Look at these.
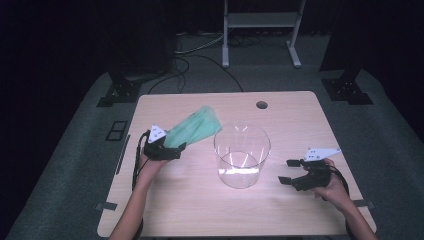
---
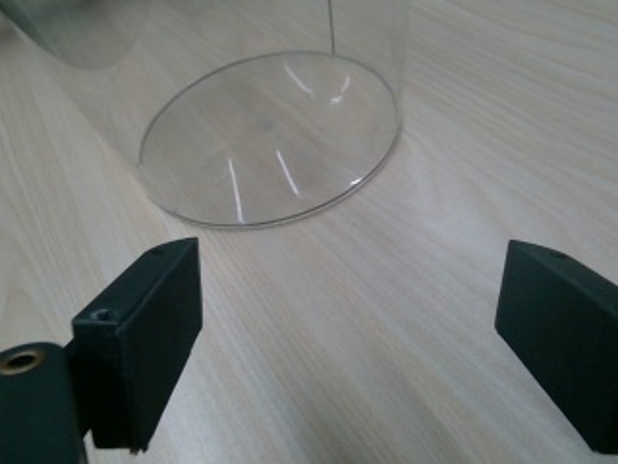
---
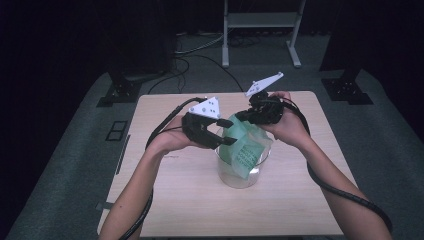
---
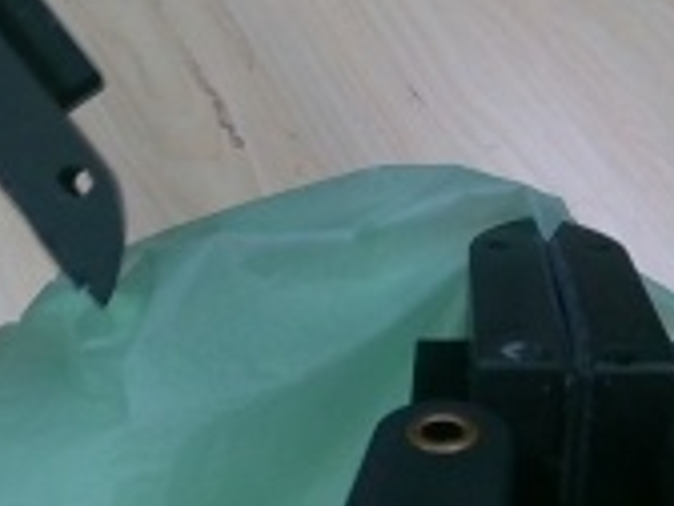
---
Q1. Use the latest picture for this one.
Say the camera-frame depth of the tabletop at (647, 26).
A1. Along the camera's viewing axis, the tabletop at (647, 26) is 405 mm out.

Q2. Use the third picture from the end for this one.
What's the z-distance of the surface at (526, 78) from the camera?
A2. By my estimate, the surface at (526, 78) is 215 mm from the camera.

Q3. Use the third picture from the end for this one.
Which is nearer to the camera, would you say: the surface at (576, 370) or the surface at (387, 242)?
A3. Of the surface at (576, 370) and the surface at (387, 242), the one in front from the camera's view is the surface at (576, 370).

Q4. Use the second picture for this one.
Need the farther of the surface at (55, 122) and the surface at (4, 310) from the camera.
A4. Ranking the surface at (55, 122) and the surface at (4, 310) by depth, the farther comes out as the surface at (55, 122).

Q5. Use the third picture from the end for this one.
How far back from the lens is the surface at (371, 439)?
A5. The camera's distance to the surface at (371, 439) comes out to 124 mm.

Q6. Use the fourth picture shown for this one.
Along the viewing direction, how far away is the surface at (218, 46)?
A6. Looking through the camera, the surface at (218, 46) is about 414 mm away.

